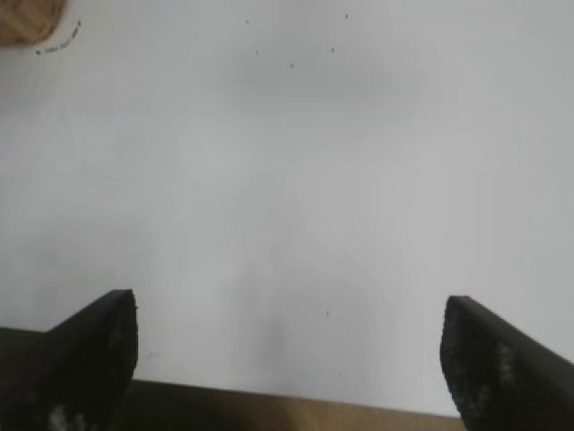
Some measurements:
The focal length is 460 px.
What's the camera depth reading for pixel (365, 347)? Tell me briefly.
Roughly 305mm from the viewpoint.
How far does the camera sit from pixel (232, 185)? Tell me briefly.
Estimated at 348mm.
Depth-wise, pixel (47, 361) or pixel (284, 323): which comes first? Answer in a sentence.
Pixel (47, 361) is closer.
Estimate how far from the lens pixel (210, 115) is. Answer in a sentence.
The depth is 369mm.
What depth does the camera see pixel (262, 51) at? Tell me briefly.
387mm from the camera.
Depth to pixel (119, 23), please. Answer in a sentence.
I'd estimate 401mm.
